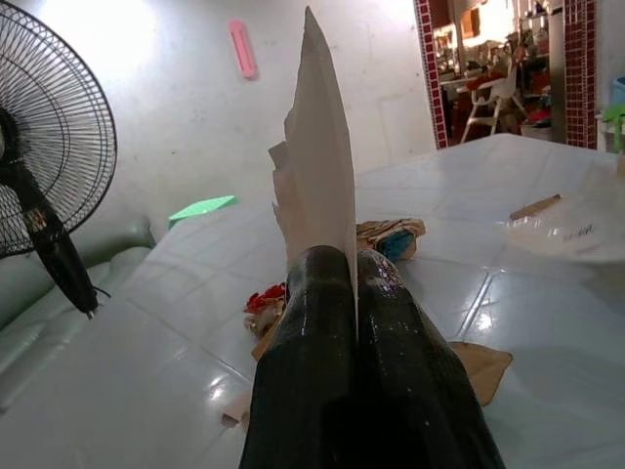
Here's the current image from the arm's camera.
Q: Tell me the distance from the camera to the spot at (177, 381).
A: I'd say 328 millimetres.
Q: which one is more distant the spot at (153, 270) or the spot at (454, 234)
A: That's the spot at (153, 270).
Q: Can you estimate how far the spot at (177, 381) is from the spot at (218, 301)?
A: approx 134 millimetres
